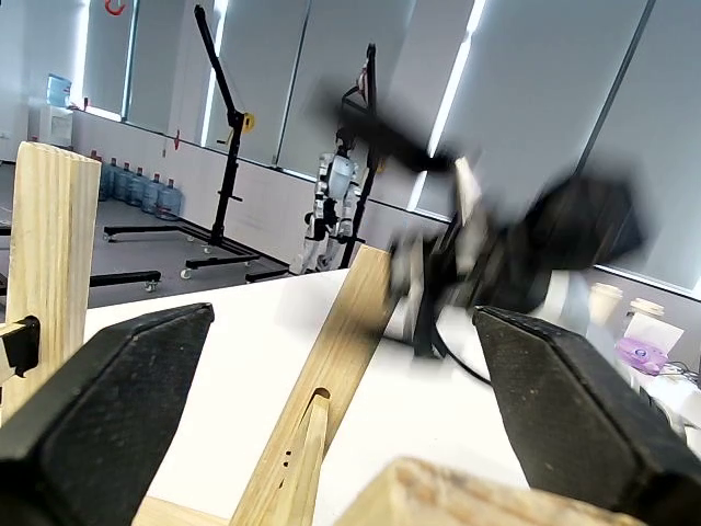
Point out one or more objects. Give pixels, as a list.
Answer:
- slanted leg [341, 341]

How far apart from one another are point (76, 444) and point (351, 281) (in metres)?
0.136

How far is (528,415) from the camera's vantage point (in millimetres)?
71

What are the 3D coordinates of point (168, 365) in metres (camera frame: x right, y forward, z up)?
(-0.041, 0.075, -0.018)

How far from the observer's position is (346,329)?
168mm

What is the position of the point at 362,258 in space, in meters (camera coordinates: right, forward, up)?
(0.006, 0.175, 0.015)

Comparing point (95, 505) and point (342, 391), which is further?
point (342, 391)

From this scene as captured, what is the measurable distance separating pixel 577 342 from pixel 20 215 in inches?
8.58

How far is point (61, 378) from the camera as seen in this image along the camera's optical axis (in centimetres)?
5.5

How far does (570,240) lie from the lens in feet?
0.591

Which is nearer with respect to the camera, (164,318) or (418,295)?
(164,318)

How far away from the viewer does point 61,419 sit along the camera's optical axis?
4.7cm

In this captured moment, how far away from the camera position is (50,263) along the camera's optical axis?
0.512 ft

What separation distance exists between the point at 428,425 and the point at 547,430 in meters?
0.404

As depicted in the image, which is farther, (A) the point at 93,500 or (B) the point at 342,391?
(B) the point at 342,391

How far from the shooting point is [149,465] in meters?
0.068

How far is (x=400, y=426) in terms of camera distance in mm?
413

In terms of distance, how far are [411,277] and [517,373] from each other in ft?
0.370
